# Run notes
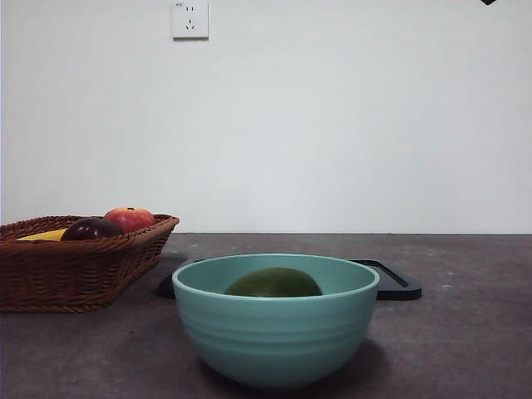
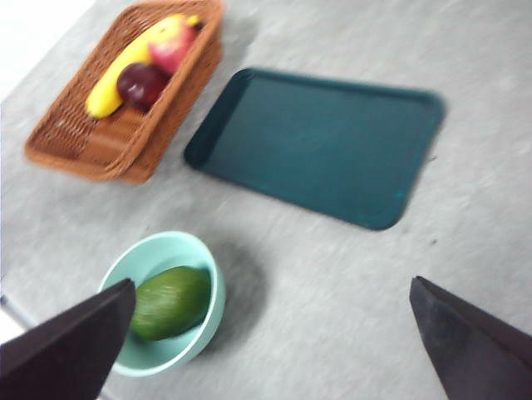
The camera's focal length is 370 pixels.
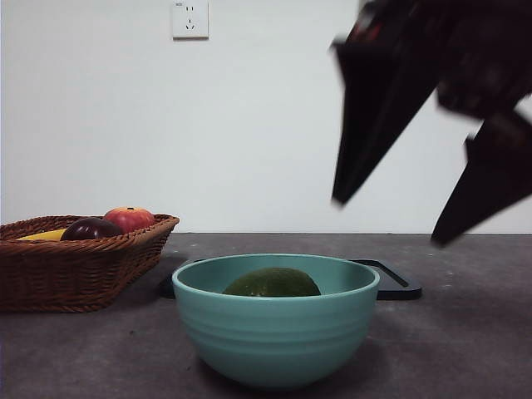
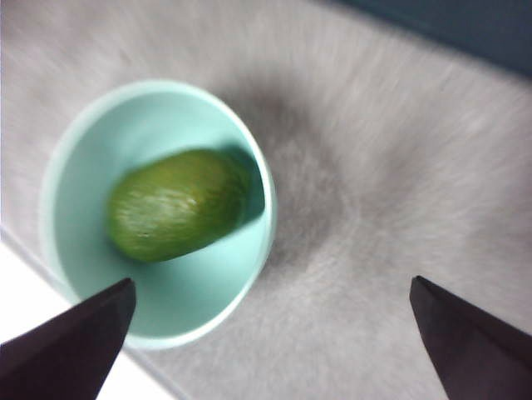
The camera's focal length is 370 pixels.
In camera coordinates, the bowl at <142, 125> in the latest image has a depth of 208 millimeters.
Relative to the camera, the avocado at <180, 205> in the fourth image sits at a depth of 176 millimeters.
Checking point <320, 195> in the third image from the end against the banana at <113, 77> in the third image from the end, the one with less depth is point <320, 195> in the third image from the end.
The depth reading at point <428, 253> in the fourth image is 187 millimeters.
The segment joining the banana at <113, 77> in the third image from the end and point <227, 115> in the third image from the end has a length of 165 millimeters.
